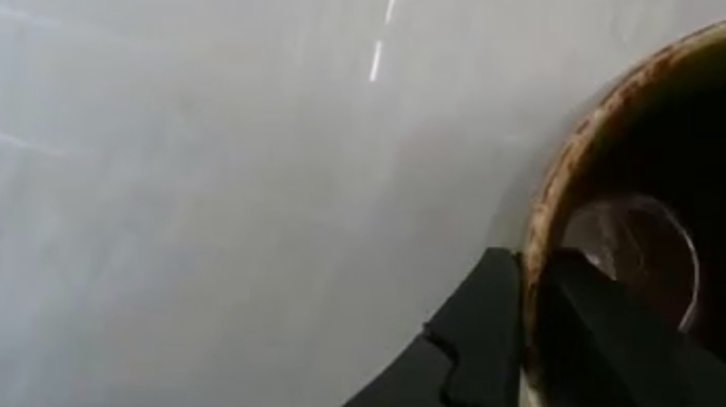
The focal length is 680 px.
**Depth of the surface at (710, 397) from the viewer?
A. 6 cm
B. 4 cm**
A

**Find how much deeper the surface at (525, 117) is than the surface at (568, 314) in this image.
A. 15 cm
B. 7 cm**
A

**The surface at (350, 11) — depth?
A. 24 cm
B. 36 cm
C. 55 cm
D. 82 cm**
A

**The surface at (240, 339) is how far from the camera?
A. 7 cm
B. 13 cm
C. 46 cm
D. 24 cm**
D

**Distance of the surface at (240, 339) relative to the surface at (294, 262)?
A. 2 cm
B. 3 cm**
B

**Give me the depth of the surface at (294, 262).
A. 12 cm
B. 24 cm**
B

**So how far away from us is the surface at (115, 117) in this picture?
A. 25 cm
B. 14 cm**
A

